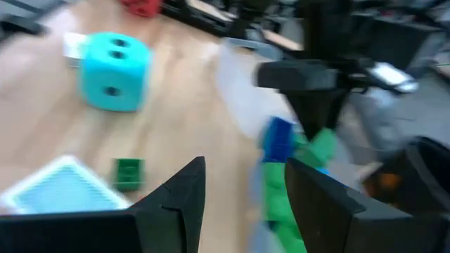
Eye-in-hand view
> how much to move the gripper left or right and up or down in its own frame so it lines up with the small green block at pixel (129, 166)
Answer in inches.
4.9 inches left; 3.1 inches down
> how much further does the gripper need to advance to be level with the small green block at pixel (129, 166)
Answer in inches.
~5.4 inches
